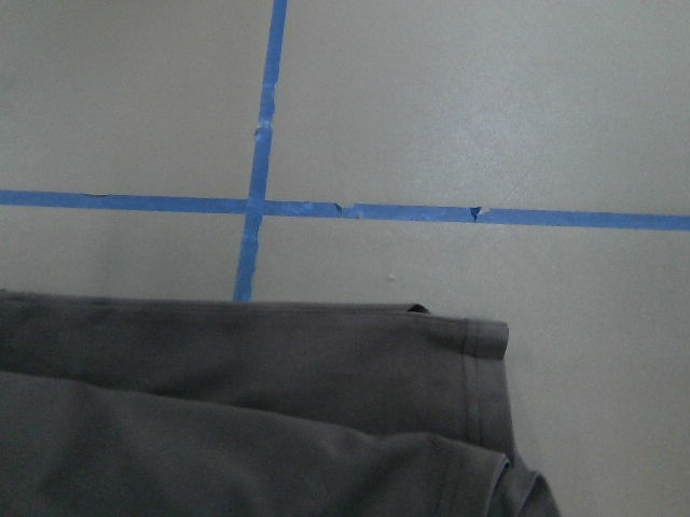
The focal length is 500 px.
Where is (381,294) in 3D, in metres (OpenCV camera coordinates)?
(0.019, 0.020, 0.270)

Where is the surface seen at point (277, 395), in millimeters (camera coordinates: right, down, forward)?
(-34, 69, 246)

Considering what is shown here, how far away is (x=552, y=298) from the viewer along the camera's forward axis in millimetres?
269

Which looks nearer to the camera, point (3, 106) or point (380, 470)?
point (380, 470)

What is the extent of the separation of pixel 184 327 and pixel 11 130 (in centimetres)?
18.6

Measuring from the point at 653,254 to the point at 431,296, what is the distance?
129 millimetres

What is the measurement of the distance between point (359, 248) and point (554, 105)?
0.546 ft

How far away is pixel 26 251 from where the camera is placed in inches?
11.11

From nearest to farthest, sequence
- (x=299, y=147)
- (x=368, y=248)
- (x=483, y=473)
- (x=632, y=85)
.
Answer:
(x=483, y=473), (x=368, y=248), (x=299, y=147), (x=632, y=85)

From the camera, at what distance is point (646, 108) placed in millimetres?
326

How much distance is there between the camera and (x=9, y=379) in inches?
9.74

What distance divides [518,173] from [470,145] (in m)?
0.034

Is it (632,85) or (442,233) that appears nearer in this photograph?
(442,233)

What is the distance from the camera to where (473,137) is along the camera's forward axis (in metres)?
0.315

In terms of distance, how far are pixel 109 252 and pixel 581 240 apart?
0.879 ft

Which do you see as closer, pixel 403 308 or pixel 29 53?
pixel 403 308

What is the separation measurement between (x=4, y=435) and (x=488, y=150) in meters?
0.304

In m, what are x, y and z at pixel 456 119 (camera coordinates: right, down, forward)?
(0.071, -0.089, 0.322)

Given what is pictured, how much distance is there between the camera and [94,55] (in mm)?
348

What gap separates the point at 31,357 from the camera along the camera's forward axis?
25.2cm

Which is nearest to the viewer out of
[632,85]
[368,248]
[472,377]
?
[472,377]

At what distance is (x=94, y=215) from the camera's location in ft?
0.959

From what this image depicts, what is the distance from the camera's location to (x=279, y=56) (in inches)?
13.60
